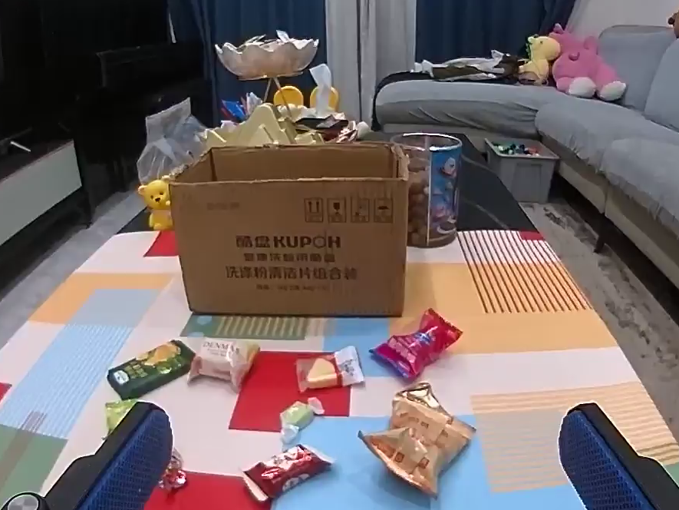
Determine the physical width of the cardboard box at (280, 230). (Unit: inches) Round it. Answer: 9 inches
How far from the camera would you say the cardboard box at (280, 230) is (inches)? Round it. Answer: 17 inches
